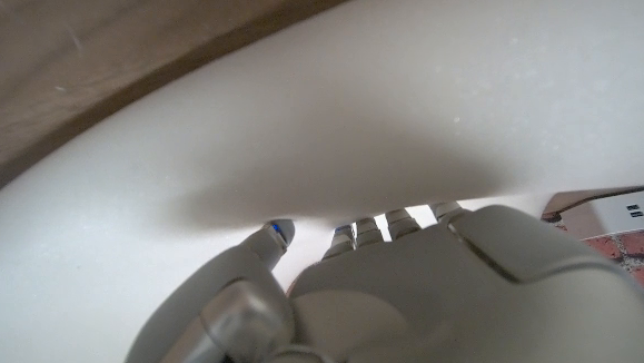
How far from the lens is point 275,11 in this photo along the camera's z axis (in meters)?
0.067

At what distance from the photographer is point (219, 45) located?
0.073 m

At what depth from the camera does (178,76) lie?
76mm

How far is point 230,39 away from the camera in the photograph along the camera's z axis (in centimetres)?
7.2

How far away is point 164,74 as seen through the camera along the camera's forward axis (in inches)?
3.04

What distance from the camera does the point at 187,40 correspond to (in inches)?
2.86

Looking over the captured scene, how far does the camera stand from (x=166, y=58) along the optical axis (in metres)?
0.076

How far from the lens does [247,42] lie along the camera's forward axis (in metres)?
0.071
